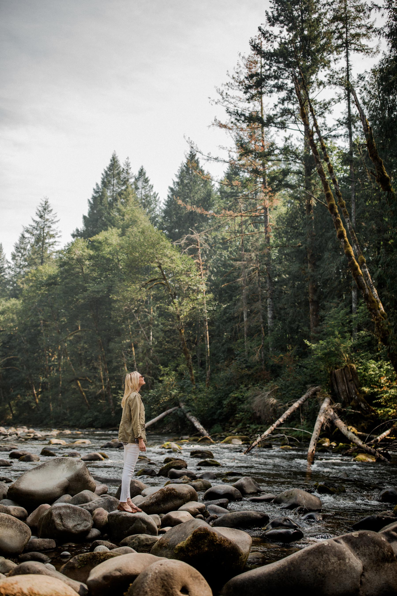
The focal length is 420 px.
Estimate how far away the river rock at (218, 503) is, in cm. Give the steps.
Edge pixels: (205, 502), (228, 503)
Actual span ≈ 34.1 cm
Apparent span = √((228 - 205)² + (503 - 502)²) = 23 px
Distance = focal length · actual span / apparent span = 420 · 34.1 / 23 = 622.7 cm
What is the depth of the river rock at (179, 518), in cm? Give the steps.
Edge pixels: (161, 527), (191, 515)
Actual span ≈ 41.1 cm
Apparent span = √((191 - 161)² + (527 - 515)²) = 32 px
Distance = focal length · actual span / apparent span = 420 · 41.1 / 32 = 539.4 cm
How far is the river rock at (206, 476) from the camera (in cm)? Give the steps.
Edge pixels: (197, 476), (216, 476)
Actual span ≈ 37.7 cm
Apparent span = 216 - 197 = 19 px
Distance = focal length · actual span / apparent span = 420 · 37.7 / 19 = 833.4 cm
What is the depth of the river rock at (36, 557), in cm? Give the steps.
Edge pixels: (18, 558), (51, 559)
Actual span ≈ 32.6 cm
Apparent span = √((51 - 18)² + (559 - 558)²) = 33 px
Distance = focal length · actual span / apparent span = 420 · 32.6 / 33 = 414.9 cm
